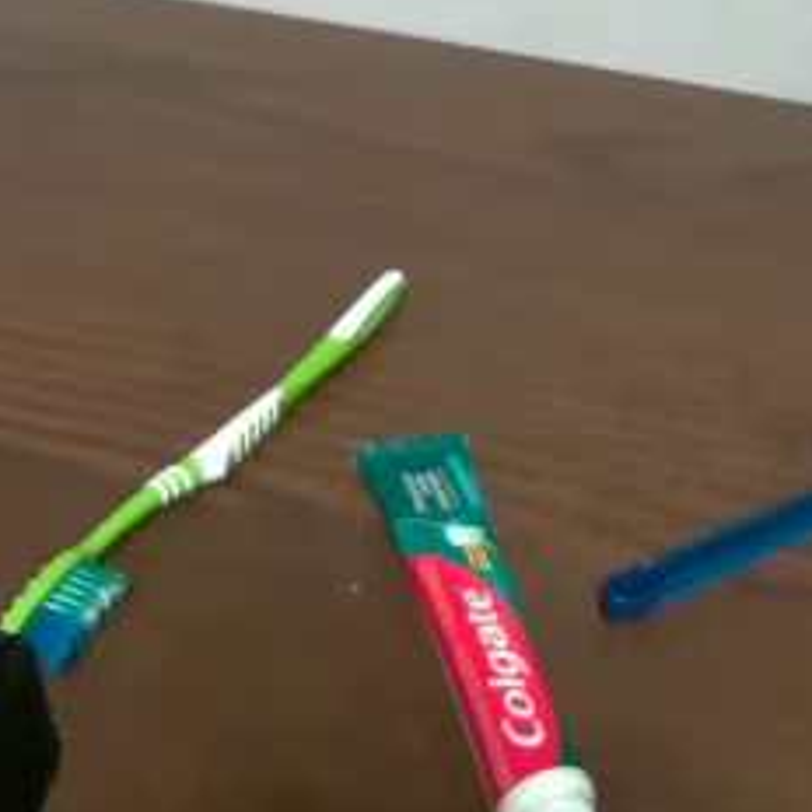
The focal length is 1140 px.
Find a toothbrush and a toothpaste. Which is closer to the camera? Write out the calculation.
Toothbrush: pixel (75, 593), depth ≈ 27.7 cm
Toothpaste: pixel (418, 470), depth ≈ 32.4 cm
Compare the depths: 27.7 < 32.4
Answer: toothbrush
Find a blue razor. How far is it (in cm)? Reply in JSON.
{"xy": [712, 558], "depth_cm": 31.9}
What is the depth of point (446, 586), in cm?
28.3
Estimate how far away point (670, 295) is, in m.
0.438
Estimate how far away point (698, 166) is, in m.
0.532
